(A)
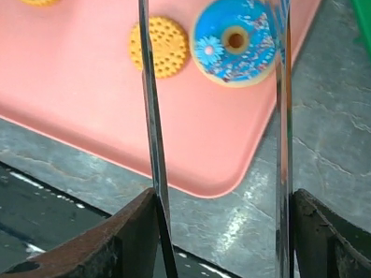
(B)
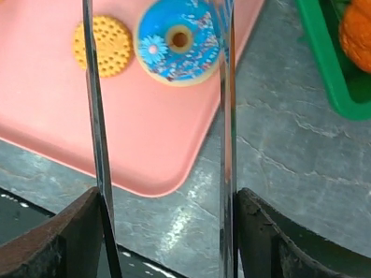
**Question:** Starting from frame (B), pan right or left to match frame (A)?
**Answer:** left

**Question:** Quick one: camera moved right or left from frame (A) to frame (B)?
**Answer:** right

